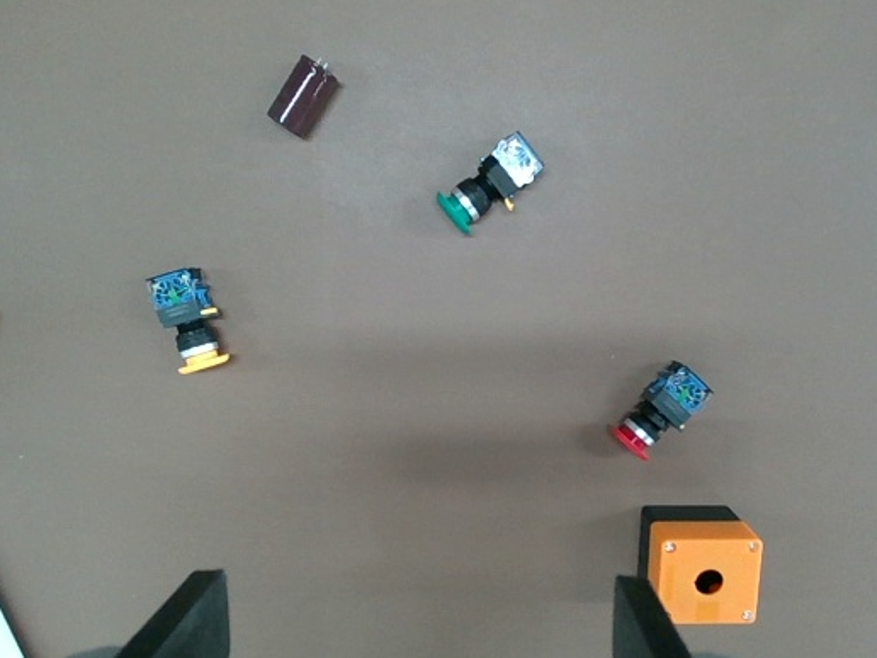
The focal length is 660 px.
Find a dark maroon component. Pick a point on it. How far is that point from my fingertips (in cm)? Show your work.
Where the fingertips would meet: at (426, 589), depth: about 16.4 cm
Dark maroon component: at (305, 96), depth: about 47.3 cm
Forward = object depth - fingertip depth = 47.3 - 16.4 = 30.9 cm
Right of the fingertips: about -10.8 cm
Down from the fingertips: about -24.3 cm
Distance = sqrt(forward^2 + right^2 + down^2) = sqrt(30.9^2 + (-10.8)^2 + (-24.3)^2) = 40.8 cm
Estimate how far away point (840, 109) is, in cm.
49.7
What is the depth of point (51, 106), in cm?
49.8
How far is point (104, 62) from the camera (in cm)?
49.2
